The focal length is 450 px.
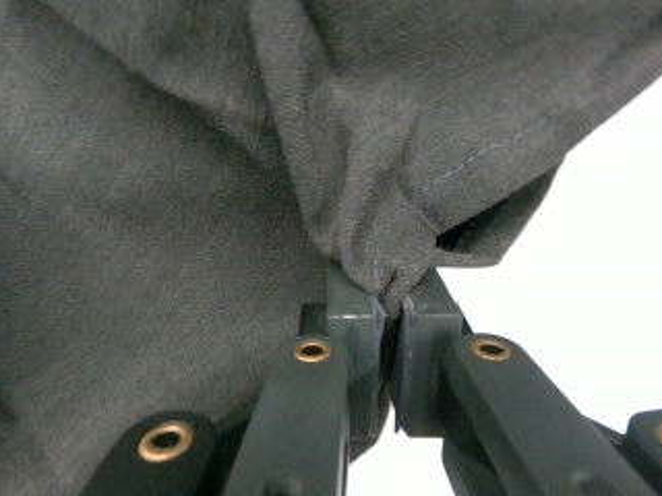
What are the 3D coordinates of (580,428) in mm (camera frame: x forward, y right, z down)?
(54, 31, 22)

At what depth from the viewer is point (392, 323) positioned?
0.294 ft

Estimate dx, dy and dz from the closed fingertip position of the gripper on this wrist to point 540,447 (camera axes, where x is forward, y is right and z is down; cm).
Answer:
(-6.2, 1.3, 1.6)

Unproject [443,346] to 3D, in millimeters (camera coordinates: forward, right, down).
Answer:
(79, 20, 17)

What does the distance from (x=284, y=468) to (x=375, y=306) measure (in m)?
0.039

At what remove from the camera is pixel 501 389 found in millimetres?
62

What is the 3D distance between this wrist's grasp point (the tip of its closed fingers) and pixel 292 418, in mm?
60

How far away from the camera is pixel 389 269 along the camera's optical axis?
90mm

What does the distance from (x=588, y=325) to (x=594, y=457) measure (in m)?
0.130

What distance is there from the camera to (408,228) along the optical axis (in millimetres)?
91

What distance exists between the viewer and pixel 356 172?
3.62 inches

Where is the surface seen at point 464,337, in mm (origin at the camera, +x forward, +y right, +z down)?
(75, 22, 15)

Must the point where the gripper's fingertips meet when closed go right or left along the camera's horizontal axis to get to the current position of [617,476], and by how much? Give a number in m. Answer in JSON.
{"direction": "right", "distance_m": 0.019}

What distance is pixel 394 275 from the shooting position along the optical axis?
0.298 ft

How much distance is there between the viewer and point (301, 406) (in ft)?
0.197

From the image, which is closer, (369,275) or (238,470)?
(238,470)

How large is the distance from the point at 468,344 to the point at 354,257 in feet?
0.095

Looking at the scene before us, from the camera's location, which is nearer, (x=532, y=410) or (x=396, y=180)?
(x=532, y=410)

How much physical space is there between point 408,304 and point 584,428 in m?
0.035

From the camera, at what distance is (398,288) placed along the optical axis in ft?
0.292

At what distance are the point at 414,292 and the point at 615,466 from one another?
0.043 metres

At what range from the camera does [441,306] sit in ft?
0.262

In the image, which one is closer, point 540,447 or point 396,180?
point 540,447
